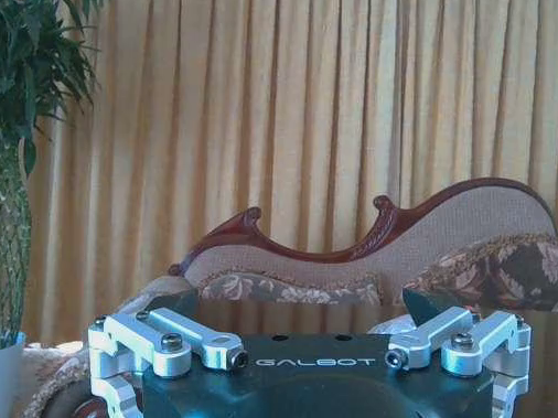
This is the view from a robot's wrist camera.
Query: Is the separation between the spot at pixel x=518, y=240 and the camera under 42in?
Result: no
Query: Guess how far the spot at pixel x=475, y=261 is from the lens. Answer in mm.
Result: Roughly 1621mm from the viewpoint.
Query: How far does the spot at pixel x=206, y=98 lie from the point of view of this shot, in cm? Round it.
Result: Around 231cm.
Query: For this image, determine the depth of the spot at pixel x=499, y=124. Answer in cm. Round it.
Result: The camera is 245cm from the spot at pixel x=499, y=124.
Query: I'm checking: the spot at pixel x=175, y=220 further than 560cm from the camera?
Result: no
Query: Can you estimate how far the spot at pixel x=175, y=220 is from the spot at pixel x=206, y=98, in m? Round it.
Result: approx 0.67m
